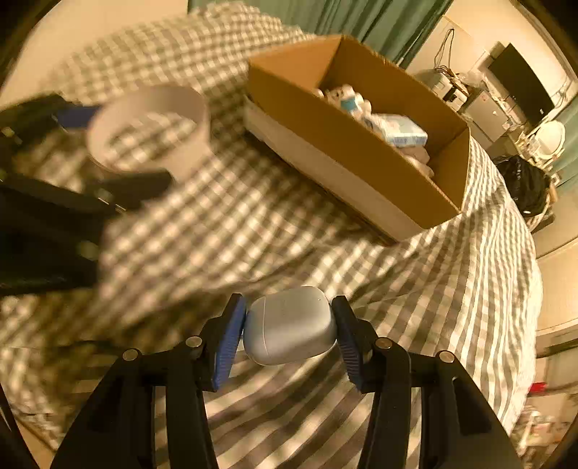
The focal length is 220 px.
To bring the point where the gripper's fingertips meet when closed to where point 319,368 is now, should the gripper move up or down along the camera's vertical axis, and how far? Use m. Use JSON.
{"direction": "down", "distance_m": 0.043}

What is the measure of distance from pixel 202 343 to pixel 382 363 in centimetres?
6.7

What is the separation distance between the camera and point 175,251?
177 mm

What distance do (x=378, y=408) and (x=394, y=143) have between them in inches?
10.29

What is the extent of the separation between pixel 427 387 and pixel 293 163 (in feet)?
0.682

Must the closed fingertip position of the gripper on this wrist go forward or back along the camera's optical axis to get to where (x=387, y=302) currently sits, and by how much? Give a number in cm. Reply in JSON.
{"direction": "forward", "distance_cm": 2.9}

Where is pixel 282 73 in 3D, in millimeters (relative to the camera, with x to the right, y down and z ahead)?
(-7, -197, 205)

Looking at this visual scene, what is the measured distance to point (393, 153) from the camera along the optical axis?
0.447 feet

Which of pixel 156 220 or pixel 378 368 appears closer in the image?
pixel 378 368

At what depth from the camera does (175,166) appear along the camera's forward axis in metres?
0.116

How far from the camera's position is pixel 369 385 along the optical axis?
0.206 ft

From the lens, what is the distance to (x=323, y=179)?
0.676 ft

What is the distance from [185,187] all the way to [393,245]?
8.85 inches

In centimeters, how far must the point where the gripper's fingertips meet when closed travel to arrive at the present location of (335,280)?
8.8

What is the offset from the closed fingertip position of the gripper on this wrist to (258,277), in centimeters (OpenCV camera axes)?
(-2.8, -0.6, 6.4)

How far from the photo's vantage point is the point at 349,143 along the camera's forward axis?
0.504ft

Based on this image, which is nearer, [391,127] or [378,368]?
[378,368]

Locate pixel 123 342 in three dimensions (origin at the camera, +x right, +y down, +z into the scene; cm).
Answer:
(-12.6, 7.7, 12.2)

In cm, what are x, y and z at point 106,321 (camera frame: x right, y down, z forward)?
(-14.1, 6.2, 12.2)

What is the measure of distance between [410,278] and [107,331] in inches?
10.46

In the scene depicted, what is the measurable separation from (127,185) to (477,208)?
1.401ft

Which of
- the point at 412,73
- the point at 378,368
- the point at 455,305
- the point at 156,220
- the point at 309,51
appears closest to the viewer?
the point at 378,368

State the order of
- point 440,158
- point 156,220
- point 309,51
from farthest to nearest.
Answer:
point 440,158
point 309,51
point 156,220

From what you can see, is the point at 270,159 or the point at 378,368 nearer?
the point at 378,368

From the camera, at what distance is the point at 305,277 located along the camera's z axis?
19.5 cm

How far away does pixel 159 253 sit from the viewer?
172 mm

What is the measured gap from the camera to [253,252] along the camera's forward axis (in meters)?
0.200
